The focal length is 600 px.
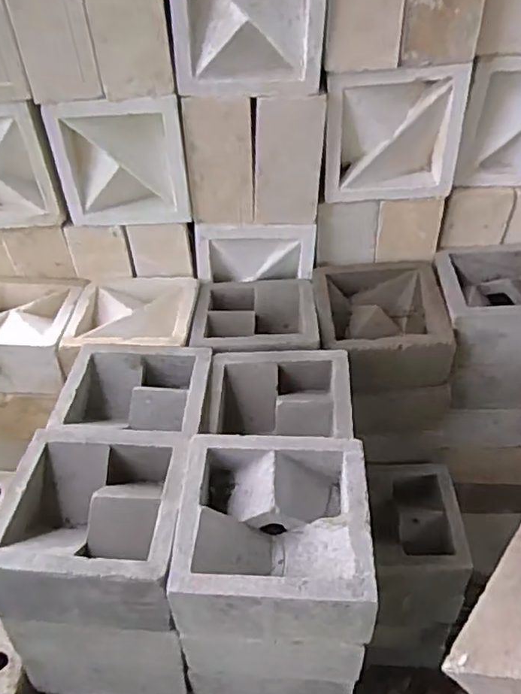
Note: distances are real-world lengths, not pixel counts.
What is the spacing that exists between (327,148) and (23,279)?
0.548m

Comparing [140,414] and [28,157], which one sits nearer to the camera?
[140,414]

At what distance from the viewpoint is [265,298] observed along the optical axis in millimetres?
1009

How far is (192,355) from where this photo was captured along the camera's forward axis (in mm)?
873

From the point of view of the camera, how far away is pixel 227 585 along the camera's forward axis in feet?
1.840

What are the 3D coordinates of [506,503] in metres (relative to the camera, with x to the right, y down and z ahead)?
(0.482, 0.308, 1.188)

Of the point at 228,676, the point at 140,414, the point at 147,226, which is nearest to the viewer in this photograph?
the point at 228,676

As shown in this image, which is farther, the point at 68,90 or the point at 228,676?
the point at 68,90

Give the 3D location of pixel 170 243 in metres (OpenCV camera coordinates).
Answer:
(-0.151, -0.172, 1.000)

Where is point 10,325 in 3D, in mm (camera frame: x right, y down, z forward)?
(-387, -32, 913)

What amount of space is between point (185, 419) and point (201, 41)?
522mm

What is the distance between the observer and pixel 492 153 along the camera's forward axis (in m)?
0.977

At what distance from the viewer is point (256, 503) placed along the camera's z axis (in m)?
0.652

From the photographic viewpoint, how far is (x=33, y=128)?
866 mm

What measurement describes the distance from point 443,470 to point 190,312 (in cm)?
51.9

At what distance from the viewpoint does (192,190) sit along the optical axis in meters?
0.944

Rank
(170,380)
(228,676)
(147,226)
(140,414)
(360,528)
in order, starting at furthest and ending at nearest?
(147,226) → (170,380) → (140,414) → (228,676) → (360,528)

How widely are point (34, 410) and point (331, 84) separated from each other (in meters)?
0.665

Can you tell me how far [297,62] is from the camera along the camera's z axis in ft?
2.724

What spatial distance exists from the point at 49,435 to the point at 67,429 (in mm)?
24

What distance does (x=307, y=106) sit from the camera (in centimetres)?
87.4

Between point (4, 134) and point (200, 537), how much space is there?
65.3cm
